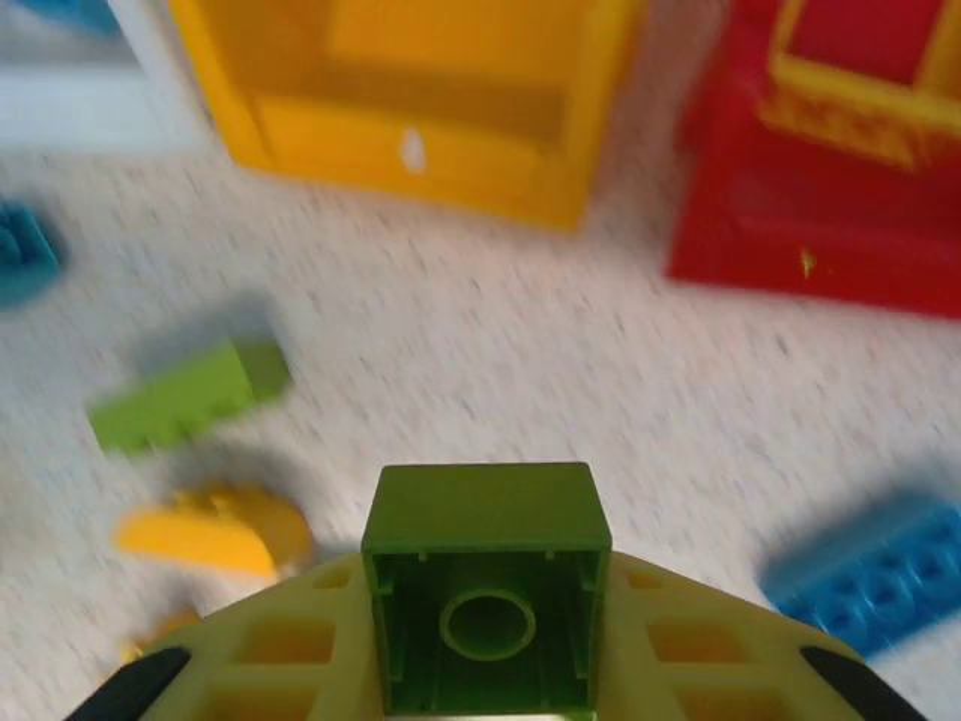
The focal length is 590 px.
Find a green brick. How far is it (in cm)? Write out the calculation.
Position in the image: (448, 612)
Edges: (372, 591), (603, 588)
Size in pixels = √((603 − 372)² + (591 − 588)²) = 231 px
Physical size ≈ 3.2 cm
Distance = focal length × physical size / size in pixels = 590 × 3.2 / 231 = 8.2 cm
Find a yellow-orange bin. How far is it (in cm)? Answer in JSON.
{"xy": [472, 104], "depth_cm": 21.2}
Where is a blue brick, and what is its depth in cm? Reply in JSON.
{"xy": [876, 579], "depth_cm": 18.4}
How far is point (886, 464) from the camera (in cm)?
20.2
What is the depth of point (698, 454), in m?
0.210
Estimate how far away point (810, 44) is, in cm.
19.5
